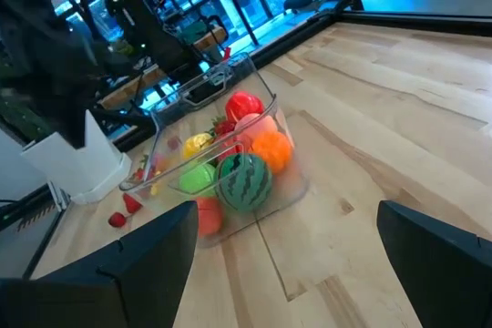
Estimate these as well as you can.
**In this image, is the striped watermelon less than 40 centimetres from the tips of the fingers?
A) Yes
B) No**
A

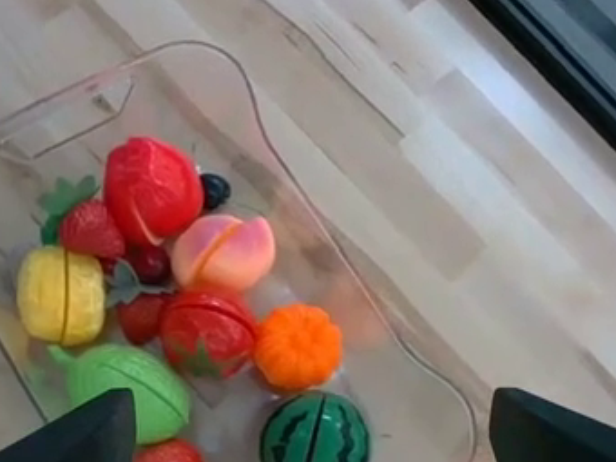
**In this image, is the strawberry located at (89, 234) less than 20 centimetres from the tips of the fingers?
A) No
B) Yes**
A

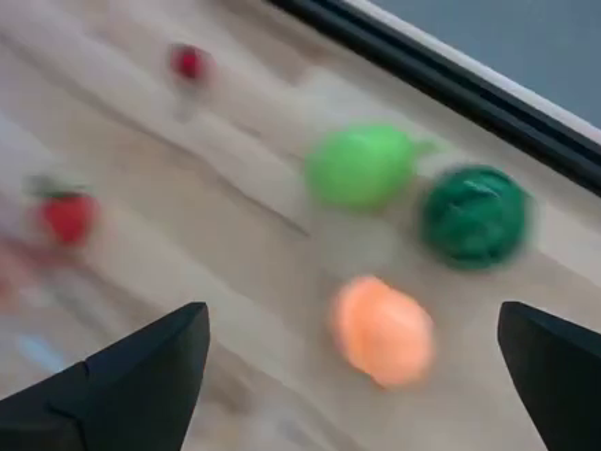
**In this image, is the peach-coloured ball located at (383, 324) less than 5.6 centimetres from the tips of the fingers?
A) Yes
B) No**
B

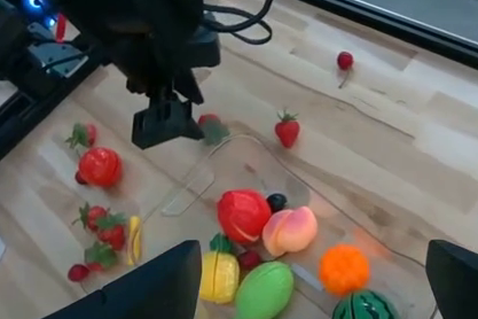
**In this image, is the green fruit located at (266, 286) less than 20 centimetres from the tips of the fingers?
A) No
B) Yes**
A

